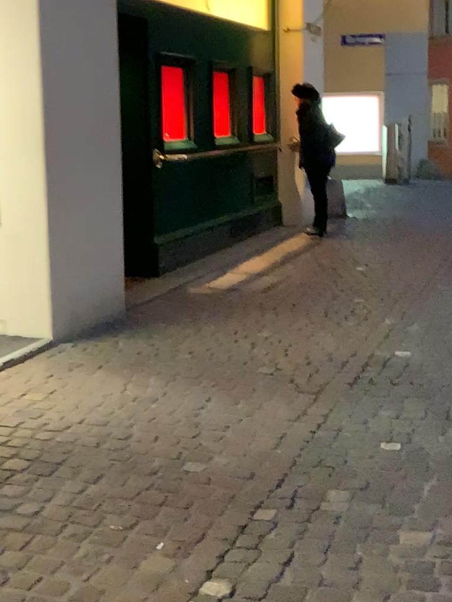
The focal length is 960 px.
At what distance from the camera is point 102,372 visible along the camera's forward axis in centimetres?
481

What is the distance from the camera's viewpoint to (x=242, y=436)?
3986 millimetres

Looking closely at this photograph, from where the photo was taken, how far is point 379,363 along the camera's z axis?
16.1 feet

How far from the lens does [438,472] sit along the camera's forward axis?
3484 mm

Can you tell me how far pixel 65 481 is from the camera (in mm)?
3512

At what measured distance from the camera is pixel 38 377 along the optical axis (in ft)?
15.4

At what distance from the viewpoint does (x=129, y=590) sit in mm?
2776

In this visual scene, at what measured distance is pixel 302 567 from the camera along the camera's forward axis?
286 centimetres

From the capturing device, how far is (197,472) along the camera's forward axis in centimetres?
360
